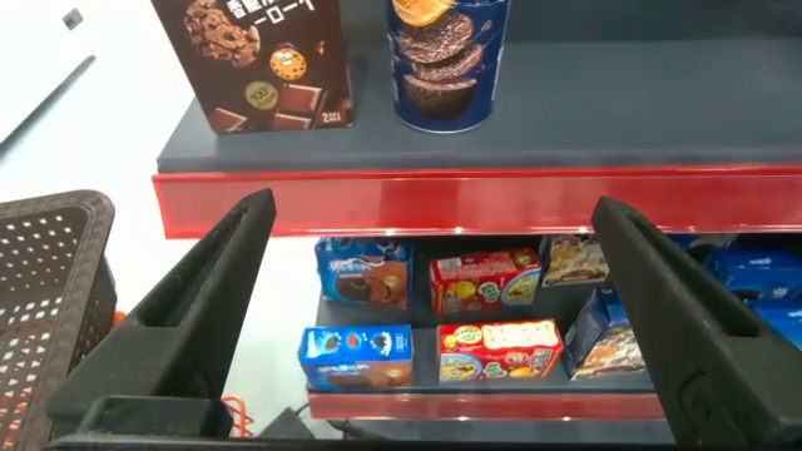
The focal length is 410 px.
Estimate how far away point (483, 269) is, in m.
0.52
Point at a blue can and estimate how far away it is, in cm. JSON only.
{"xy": [446, 31], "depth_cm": 19.9}
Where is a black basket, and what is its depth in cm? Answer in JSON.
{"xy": [38, 287], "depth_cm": 33.1}
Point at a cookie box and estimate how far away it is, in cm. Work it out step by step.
Location: (494, 350)
Opposite edges: (439, 354), (562, 347)
Apparent size = √((562 - 439)² + (354 - 347)²) = 123 px
Real size ≈ 14.5 cm
Distance = focal length · real size / apparent size = 410 · 14.5 / 123 = 48.3 cm
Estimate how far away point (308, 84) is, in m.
0.23
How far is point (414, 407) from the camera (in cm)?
51.8
